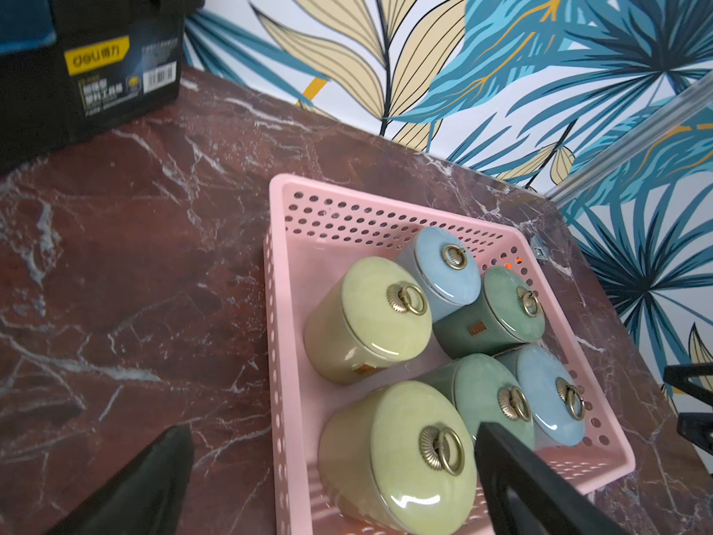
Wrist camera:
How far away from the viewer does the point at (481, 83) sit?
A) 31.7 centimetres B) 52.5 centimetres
B) 52.5 centimetres
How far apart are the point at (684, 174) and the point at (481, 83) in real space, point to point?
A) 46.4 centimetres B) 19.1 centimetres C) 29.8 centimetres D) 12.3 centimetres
A) 46.4 centimetres
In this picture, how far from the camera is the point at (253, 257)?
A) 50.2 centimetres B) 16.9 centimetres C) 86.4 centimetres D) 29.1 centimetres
D) 29.1 centimetres
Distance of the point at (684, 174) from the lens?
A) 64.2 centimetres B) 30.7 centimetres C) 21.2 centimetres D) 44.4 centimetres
A) 64.2 centimetres
